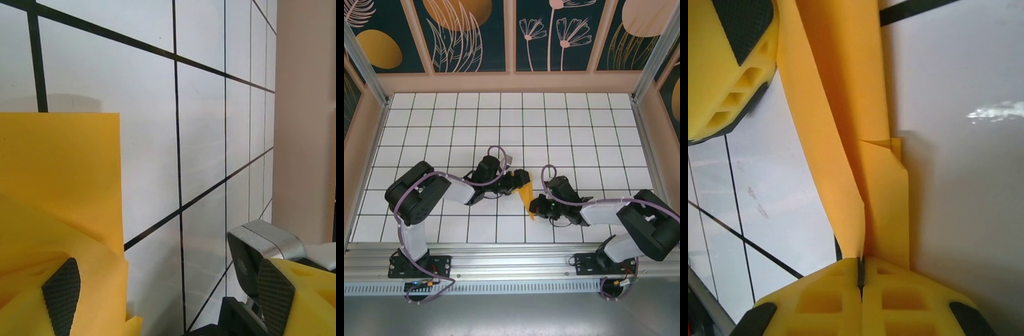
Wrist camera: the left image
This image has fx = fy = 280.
The paper at (26, 182) relative to the end effector axis, up/down, as seen from the wrist camera? A rough figure will do. Use a full sentence.

For the arm to point straight at the paper at (26, 182), its up/down shift in the gripper's own frame is 3 cm up.

Where along the depth axis is the paper at (26, 182), counting from the camera? A rough figure will do. Tell me briefly.

The depth of the paper at (26, 182) is 8 cm.

Would a move to the left bring the gripper in line with the paper at (26, 182)?

yes

